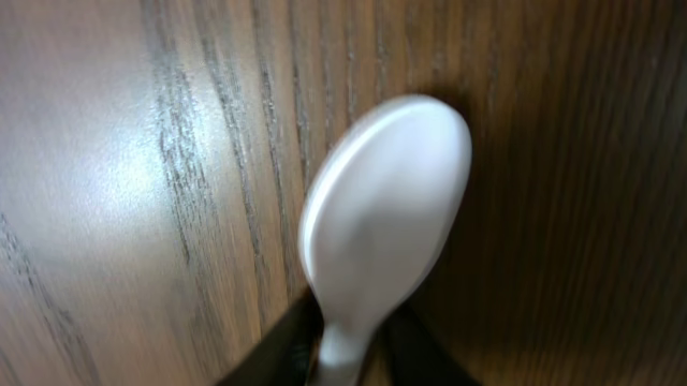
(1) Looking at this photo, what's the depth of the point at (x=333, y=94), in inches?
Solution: 3.0 in.
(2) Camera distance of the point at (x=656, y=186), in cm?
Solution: 8.3 cm.
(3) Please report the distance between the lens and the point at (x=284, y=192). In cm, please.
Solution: 8.5 cm.
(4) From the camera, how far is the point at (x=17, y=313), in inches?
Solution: 3.8 in.
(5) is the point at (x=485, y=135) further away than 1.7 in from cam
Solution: Yes.
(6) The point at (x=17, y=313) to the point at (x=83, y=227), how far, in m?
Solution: 0.038 m.
